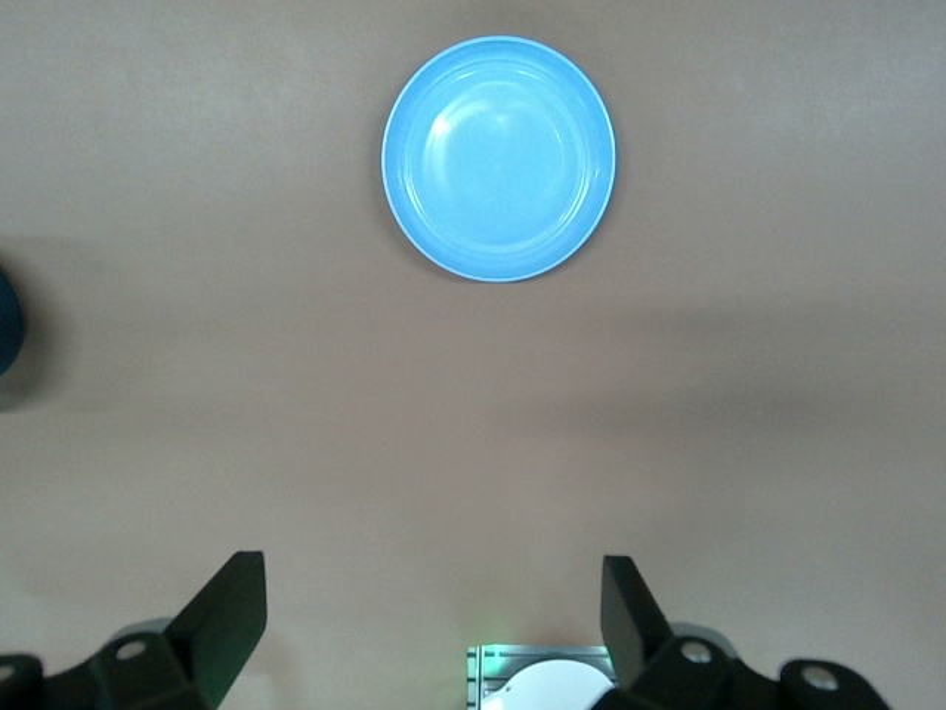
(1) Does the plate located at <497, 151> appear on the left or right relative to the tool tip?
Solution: Right.
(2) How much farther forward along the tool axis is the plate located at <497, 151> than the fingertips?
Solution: 36.2 centimetres.
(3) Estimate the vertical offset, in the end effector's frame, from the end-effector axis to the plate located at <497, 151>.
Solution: Up: 19.9 centimetres.
